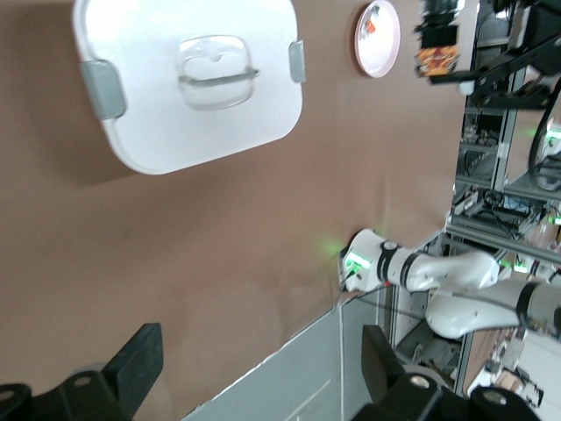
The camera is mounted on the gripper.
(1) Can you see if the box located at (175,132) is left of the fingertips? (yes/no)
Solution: Yes.
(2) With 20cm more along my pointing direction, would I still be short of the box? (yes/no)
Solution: Yes.
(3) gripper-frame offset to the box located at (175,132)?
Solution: Left by 13.7cm / up by 14.8cm / forward by 31.4cm.
